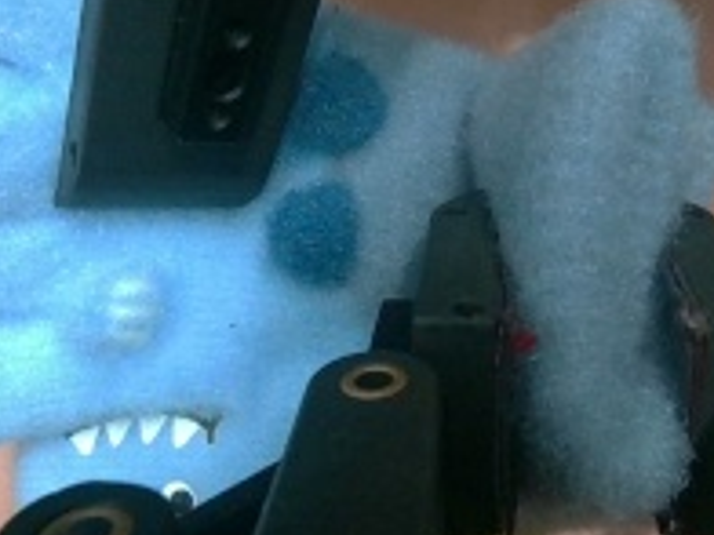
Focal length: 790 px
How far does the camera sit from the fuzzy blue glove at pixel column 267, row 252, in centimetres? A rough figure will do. Estimated at 11 cm.
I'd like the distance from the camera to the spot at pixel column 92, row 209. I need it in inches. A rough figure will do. Somewhere near 4 in.
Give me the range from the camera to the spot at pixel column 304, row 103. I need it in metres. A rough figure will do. That's 0.12 m.
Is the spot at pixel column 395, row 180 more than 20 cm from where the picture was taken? no
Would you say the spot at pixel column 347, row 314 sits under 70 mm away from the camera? no
